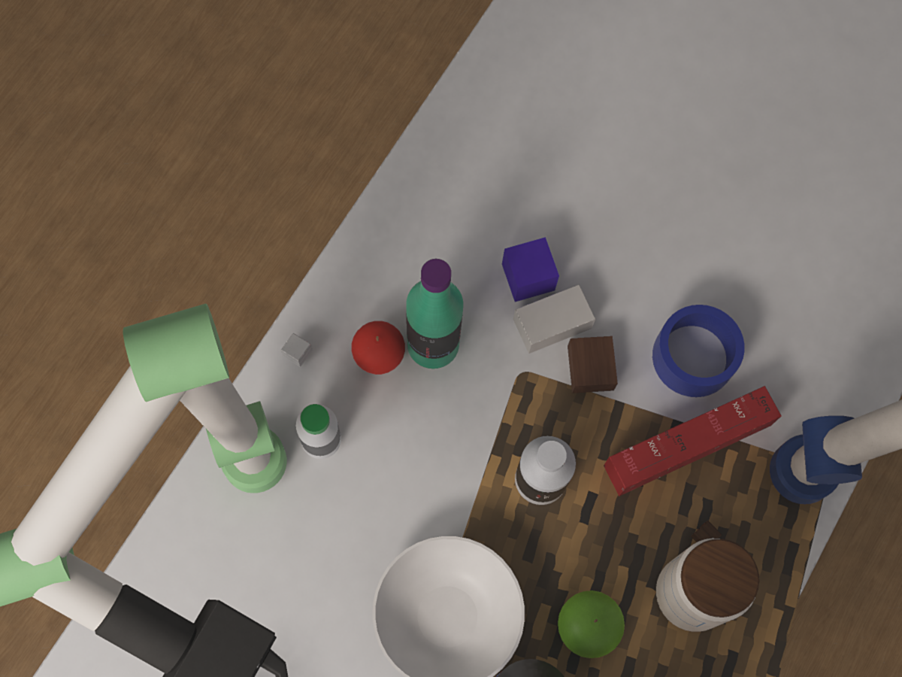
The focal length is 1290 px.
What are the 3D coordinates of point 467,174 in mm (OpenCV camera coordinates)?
(20, -197, 1550)

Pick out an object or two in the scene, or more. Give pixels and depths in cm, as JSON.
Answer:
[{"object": "bottle", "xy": [434, 317], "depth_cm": 132.5}, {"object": "bowl", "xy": [448, 610], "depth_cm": 138.9}]

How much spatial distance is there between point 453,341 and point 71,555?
53.2 cm

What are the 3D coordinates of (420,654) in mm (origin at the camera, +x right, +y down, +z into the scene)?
(-32, 334, 1369)

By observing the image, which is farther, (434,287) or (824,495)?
(824,495)

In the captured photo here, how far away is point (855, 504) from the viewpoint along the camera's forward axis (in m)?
2.284

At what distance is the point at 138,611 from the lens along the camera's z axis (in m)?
0.988

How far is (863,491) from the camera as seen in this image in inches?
90.22

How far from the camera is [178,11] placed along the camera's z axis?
100.36 inches

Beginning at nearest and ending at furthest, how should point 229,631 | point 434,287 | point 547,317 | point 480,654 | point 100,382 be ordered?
point 229,631 → point 434,287 → point 480,654 → point 547,317 → point 100,382

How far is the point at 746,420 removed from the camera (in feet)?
4.651

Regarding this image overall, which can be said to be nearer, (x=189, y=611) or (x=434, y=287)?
(x=434, y=287)

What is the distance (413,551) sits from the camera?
1369mm

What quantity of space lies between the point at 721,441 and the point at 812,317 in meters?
0.208

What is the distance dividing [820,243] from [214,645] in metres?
0.890

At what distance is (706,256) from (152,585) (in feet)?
2.402

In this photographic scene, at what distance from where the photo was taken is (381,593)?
4.451 feet

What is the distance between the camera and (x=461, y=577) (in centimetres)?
139.7
